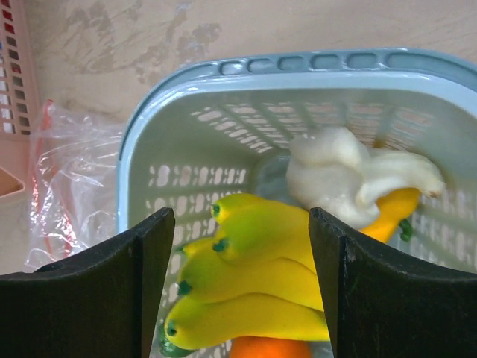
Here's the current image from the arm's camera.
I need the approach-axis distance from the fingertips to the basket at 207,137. ~73 mm
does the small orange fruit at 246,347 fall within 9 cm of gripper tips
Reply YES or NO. NO
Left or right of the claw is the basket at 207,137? Left
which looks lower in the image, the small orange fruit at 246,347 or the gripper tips The small orange fruit at 246,347
